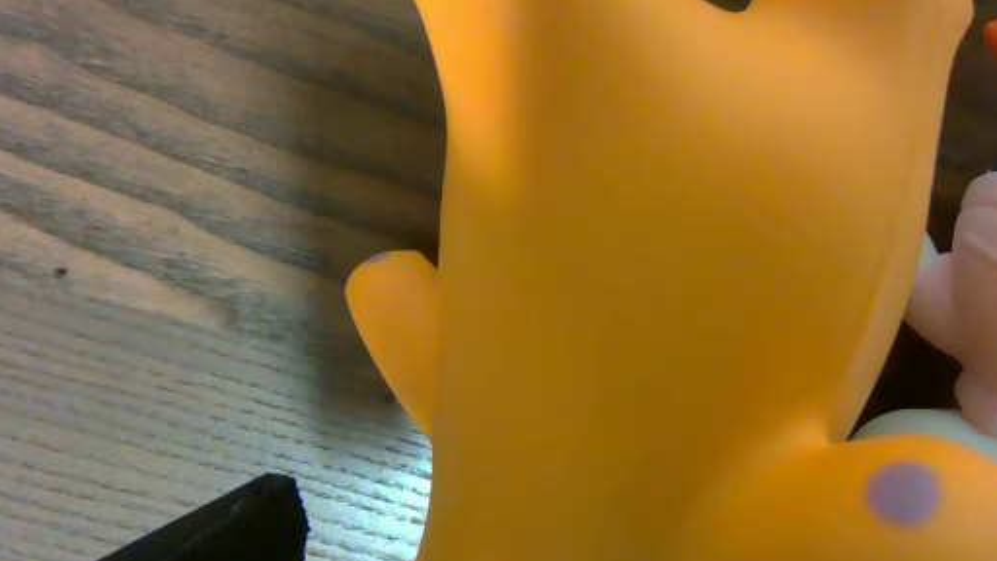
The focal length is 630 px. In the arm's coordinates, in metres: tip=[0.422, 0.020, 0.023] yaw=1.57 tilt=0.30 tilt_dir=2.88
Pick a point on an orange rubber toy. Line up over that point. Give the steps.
Orange rubber toy: at (629, 353)
Where the gripper would land: (586, 511)
Offset right in the image ≈ 0.003 m
Offset up in the image ≈ 0.029 m
Image right, in the arm's axes = (cos(yaw), sin(yaw)) = (cos(1.57), sin(1.57)) = (0.001, 1.000)
Image up, in the arm's axes = (-sin(yaw), cos(yaw)) = (-1.000, 0.001)
Move = offset right × image right + offset up × image up = 0.003 × (0.001, 1.000) + 0.029 × (-1.000, 0.001) = (-0.029, 0.003) m
New position = tip + move = (0.422, 0.020) + (-0.029, 0.003) = (0.393, 0.023) m
Distance to move = √((-0.029)² + 0.003²) = 0.029 m
Lined up to begin with (within 0.02 m)? 0.029 ≥ 0.02, so no
